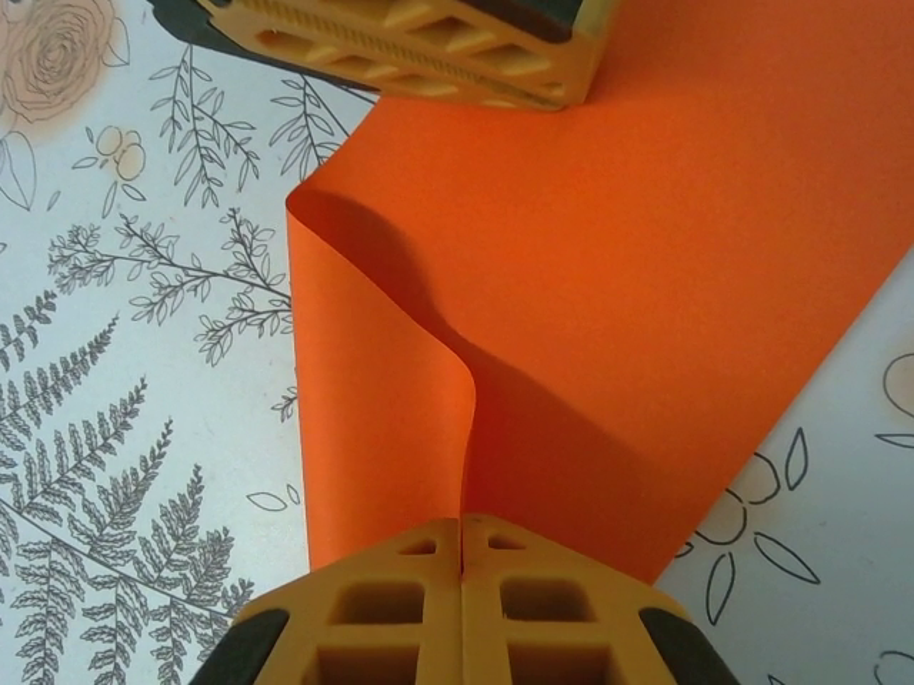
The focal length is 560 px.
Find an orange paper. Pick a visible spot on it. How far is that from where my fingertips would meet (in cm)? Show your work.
Where the fingertips would meet: at (461, 546), depth: about 9.4 cm
Orange paper: at (569, 310), depth: about 9.7 cm
Forward = object depth - fingertip depth = 9.7 - 9.4 = 0.3 cm
Right of the fingertips: about 1.9 cm
Down from the fingertips: about -3.9 cm
Distance = sqrt(forward^2 + right^2 + down^2) = sqrt(0.3^2 + 1.9^2 + (-3.9)^2) = 4.3 cm
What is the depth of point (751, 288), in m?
0.089
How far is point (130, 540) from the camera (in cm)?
12.2
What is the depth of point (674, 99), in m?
0.095
